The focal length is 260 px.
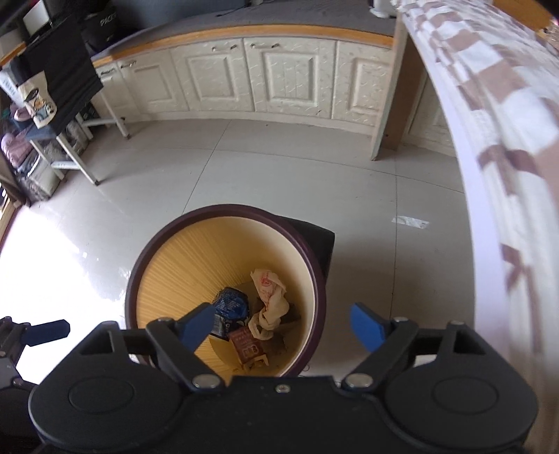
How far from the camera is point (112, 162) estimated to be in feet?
3.657

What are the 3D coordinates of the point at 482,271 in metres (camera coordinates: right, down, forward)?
(0.132, 0.019, 0.137)

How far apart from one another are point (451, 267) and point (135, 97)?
166.2cm

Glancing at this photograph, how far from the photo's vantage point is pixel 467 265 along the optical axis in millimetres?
782

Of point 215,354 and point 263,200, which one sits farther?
point 263,200

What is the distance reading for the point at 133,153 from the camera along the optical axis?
1123 millimetres

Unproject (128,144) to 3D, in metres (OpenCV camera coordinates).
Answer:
(-0.862, -0.539, 1.163)

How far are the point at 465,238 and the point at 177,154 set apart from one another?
50.29 inches

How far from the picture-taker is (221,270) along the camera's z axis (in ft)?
1.482

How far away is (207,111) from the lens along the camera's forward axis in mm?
1124

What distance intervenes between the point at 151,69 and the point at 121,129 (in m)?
0.400

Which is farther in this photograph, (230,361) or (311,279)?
(230,361)

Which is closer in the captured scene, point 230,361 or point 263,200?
point 230,361

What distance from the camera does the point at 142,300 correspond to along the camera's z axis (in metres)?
0.298

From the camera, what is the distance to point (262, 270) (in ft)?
1.415

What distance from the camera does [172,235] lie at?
325 mm

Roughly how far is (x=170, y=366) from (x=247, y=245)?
328 mm

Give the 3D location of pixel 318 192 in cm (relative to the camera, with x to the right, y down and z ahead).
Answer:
(12.1, -18.4, 93.8)

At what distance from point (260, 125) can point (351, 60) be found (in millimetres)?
528

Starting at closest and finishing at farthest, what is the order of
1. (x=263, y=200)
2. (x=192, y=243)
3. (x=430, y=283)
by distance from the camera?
(x=192, y=243), (x=430, y=283), (x=263, y=200)

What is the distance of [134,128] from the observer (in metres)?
1.222

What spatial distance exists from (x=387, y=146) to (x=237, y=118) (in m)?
0.706

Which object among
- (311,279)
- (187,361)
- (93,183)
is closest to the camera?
(187,361)
